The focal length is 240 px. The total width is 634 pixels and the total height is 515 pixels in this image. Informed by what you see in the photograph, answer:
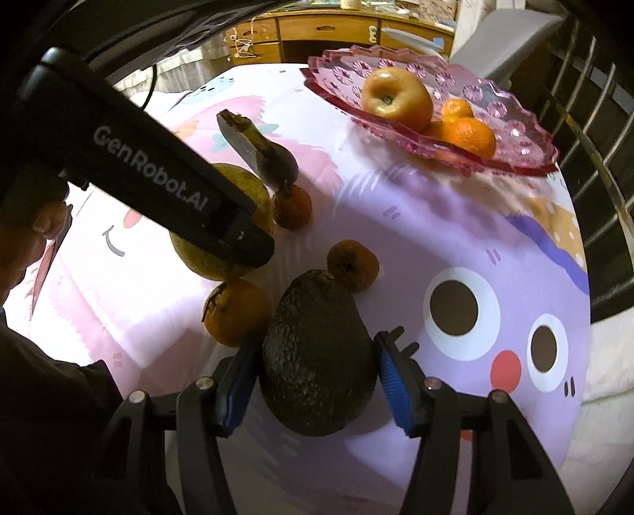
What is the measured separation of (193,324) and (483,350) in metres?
0.205

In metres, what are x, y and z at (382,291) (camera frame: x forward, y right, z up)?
(0.157, 0.042, -0.012)

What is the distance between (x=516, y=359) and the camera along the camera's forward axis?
12.8 centimetres

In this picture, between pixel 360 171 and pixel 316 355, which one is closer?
pixel 316 355

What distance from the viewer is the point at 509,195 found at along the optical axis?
18.8 cm

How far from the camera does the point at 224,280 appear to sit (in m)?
0.128

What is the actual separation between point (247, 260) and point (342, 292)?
0.049m

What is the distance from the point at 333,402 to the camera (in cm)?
8.1

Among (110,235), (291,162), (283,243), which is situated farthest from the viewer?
(110,235)

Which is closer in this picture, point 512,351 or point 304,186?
point 512,351

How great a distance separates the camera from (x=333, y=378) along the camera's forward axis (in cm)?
8.3

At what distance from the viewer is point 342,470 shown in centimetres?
11.2

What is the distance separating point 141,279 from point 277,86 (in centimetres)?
33.3

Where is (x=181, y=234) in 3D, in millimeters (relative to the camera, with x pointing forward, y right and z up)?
(84, -53, 15)

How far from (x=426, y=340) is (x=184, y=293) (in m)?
0.175

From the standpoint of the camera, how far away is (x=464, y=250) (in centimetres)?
16.5

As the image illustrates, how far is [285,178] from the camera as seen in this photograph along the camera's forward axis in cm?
14.2

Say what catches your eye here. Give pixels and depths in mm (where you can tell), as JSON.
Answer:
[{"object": "apple", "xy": [396, 97], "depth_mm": 151}, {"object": "wooden desk", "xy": [337, 31]}, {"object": "shrivelled brown fruit", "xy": [352, 265], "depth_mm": 139}, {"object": "pink glass dish", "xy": [515, 155]}, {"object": "dark avocado", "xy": [317, 356], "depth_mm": 86}, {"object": "small orange-brown fruit", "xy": [292, 206], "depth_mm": 163}]
